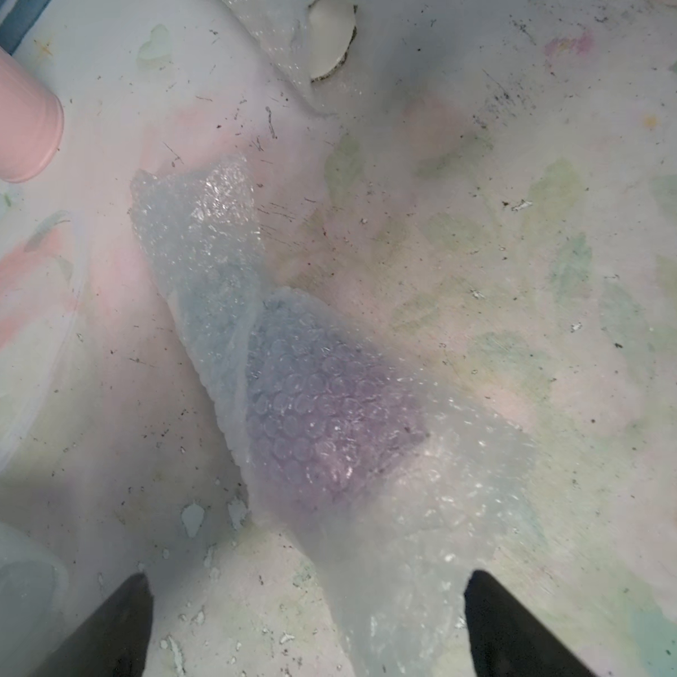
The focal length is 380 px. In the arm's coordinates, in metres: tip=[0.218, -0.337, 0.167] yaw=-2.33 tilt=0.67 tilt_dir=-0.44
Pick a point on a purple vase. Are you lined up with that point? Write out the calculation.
Purple vase: at (328, 398)
Where the gripper would land, going straight down: (346, 517)
Offset right in the image ≈ -0.007 m
Offset up in the image ≈ 0.047 m
Image right, in the arm's axes = (cos(yaw), sin(yaw)) = (cos(-2.33), sin(-2.33)) = (-0.688, -0.725)
Image up, in the arm's axes = (-sin(yaw), cos(yaw)) = (0.725, -0.688)
Move = offset right * image right + offset up * image up = -0.007 * (-0.688, -0.725) + 0.047 * (0.725, -0.688) = (0.039, -0.027) m
New position = tip + move = (0.218, -0.337) + (0.039, -0.027) = (0.257, -0.364) m
Length of the move = sqrt(0.039^2 + (-0.027)^2) = 0.047 m
Lined up (within 0.02 m)? 0.047 >= 0.02, so no
